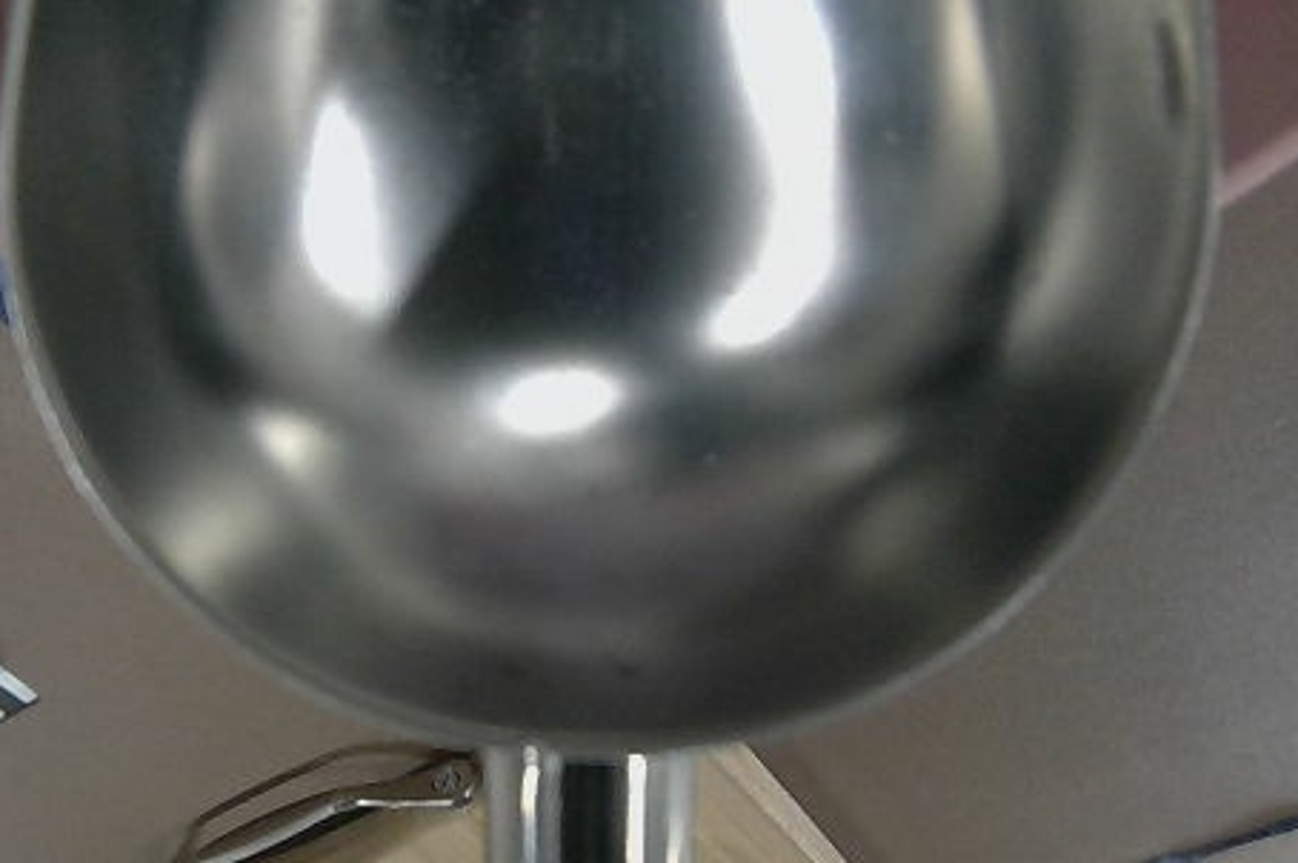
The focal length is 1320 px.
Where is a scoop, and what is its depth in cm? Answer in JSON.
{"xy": [607, 255], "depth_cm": 10.6}
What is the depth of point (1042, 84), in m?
0.104
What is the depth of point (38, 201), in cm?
10.8
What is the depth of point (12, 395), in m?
0.270
